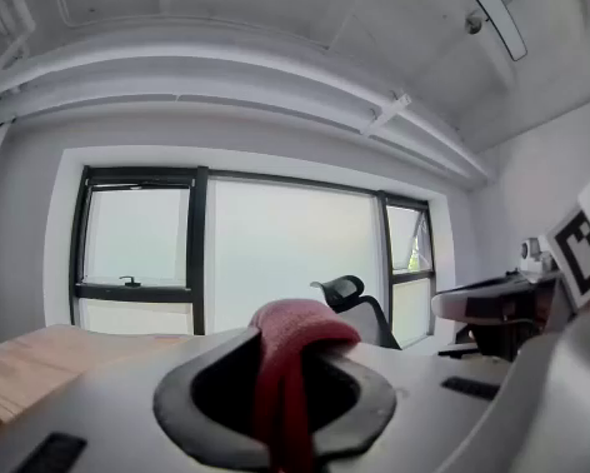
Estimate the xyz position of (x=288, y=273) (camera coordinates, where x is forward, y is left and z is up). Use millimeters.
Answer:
(1482, 51, -293)

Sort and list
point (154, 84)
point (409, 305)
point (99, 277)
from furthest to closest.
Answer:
1. point (409, 305)
2. point (99, 277)
3. point (154, 84)

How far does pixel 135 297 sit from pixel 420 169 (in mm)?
2865

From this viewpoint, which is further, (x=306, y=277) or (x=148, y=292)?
(x=306, y=277)

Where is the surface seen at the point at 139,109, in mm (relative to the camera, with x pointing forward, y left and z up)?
(799, 939, 809)

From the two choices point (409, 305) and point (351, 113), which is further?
point (409, 305)

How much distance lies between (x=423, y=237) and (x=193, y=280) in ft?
8.752

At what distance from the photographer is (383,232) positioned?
187.7 cm

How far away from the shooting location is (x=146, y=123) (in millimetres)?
843

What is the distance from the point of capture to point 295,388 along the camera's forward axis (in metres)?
0.071

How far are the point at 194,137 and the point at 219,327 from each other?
4.255ft

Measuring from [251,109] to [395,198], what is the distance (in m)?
1.766

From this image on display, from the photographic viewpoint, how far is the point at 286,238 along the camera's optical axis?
1.517m

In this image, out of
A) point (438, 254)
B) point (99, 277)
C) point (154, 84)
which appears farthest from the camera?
point (438, 254)

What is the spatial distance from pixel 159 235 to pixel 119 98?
938 mm

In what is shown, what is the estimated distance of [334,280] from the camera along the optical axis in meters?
1.038

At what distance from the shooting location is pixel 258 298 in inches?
53.39

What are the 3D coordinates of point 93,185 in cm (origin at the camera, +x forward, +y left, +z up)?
(87.5, 142.9, 37.4)

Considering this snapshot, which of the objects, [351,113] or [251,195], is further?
[251,195]

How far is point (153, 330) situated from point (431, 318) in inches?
117.56

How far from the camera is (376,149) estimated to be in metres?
1.561

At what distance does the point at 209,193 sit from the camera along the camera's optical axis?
4.224ft

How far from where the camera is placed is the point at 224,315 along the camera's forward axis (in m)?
1.235
